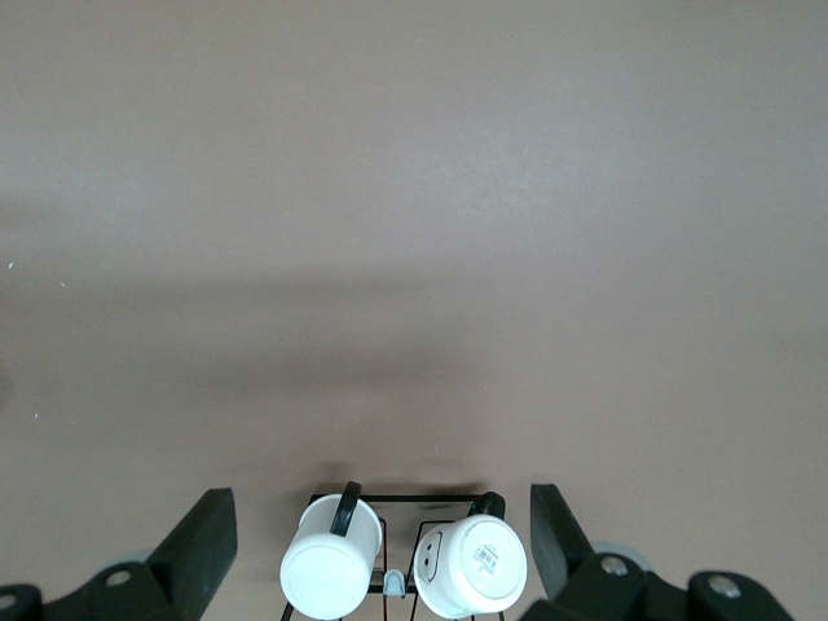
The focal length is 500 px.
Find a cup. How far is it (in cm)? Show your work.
Position in the image: (329, 559)
Opposite edges: (296, 534), (373, 567)
Apparent span = sqrt((373 - 296)^2 + (567 - 534)^2) = 84 px
Physical span ≈ 8.2 cm
Distance = focal length * physical span / apparent span = 500 * 8.2 / 84 = 48.8 cm
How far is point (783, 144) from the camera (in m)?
0.531
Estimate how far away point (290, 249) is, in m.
0.569
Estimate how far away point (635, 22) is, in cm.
51.4
